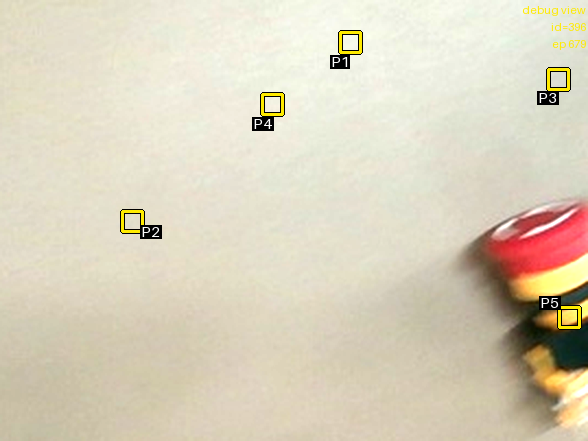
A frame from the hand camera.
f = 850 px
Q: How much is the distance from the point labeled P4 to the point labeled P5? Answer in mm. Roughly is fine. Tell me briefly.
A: Around 130mm, point to point.
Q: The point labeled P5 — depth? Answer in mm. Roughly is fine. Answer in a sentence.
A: It's 297mm away.
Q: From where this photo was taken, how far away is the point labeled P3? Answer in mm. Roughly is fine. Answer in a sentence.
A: That's 321mm.
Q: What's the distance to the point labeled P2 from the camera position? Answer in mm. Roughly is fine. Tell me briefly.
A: Somewhere near 296mm.
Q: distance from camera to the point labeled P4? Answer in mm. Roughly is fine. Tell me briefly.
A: 303mm, roughly.
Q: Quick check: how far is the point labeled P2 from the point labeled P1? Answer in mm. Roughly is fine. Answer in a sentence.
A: I get 101mm.
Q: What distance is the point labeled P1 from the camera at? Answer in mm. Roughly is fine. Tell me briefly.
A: Somewhere near 307mm.
